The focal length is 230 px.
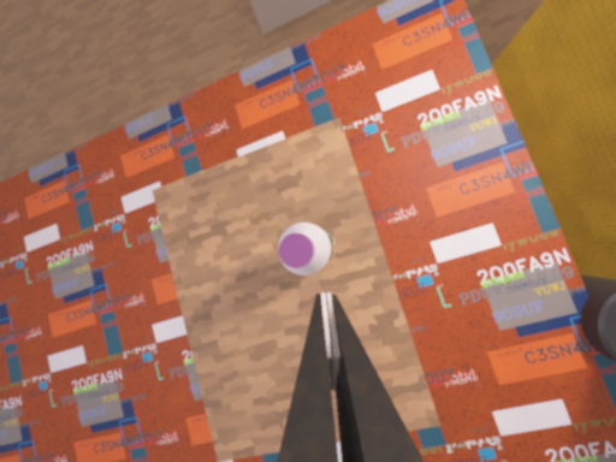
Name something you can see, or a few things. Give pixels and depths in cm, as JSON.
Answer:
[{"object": "bottle", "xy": [303, 249], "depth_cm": 19.3}]

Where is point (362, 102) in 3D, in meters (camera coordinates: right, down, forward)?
(0.074, -0.174, 0.309)

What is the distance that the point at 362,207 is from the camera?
0.993 ft

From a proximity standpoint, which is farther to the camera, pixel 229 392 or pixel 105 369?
pixel 105 369

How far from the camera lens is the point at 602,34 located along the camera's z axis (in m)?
0.351

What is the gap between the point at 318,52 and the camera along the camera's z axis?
0.323 metres

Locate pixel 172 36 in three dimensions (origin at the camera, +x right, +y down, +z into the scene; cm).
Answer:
(-76.7, -110.1, 129.2)

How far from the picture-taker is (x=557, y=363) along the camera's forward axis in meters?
0.260

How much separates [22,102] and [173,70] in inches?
43.40

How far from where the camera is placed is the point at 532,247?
26.8cm

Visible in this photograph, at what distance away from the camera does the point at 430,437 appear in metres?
0.279

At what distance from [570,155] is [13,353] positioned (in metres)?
1.092

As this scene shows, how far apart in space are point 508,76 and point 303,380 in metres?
0.768

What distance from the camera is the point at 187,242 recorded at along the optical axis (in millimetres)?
345

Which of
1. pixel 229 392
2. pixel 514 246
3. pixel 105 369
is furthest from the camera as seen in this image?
pixel 105 369

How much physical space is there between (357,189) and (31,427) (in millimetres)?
660

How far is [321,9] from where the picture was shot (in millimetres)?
1147

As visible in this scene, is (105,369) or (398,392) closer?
(398,392)
